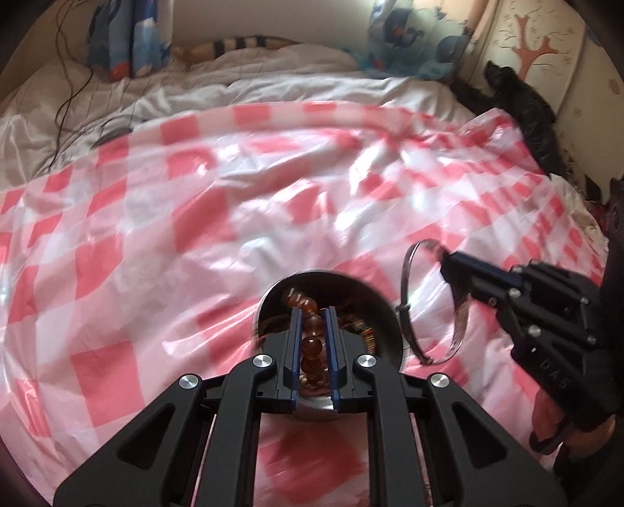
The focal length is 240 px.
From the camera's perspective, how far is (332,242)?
0.230 metres

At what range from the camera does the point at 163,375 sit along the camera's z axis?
0.120 meters

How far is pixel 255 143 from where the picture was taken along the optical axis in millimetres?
286

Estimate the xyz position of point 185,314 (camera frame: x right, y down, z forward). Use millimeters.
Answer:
(-90, 44, 154)

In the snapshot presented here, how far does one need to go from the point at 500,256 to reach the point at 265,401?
0.325 meters

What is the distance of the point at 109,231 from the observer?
0.168 metres

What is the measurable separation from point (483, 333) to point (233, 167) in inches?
12.02

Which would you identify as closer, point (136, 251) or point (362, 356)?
point (362, 356)

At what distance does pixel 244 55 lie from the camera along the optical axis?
497 mm

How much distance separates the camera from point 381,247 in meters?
0.237

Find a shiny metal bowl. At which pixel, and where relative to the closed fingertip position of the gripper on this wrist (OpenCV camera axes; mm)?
(374, 300), offset (47, -1, 36)

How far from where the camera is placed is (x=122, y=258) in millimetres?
149

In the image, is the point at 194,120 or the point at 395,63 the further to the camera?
the point at 395,63

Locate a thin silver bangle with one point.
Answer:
(408, 289)

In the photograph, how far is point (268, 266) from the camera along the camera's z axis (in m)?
0.201

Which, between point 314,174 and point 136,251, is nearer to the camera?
point 136,251

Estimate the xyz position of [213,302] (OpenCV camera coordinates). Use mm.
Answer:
(-72, 36, 167)

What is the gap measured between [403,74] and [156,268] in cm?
104.2

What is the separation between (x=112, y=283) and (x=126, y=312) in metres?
0.025

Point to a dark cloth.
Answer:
[519,117]
